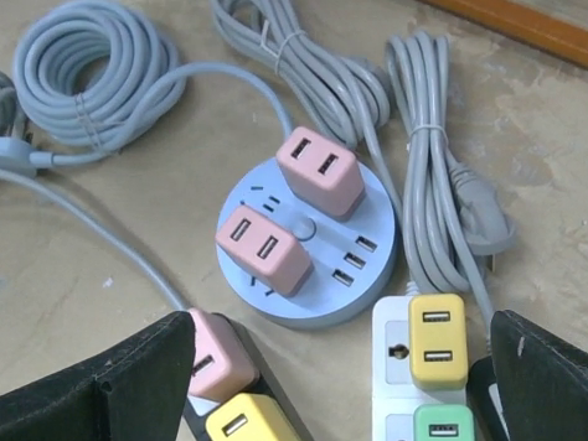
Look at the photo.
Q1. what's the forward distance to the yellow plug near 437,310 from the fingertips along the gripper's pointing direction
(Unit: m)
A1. around 0.06 metres

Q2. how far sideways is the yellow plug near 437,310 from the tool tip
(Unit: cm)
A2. right: 4 centimetres

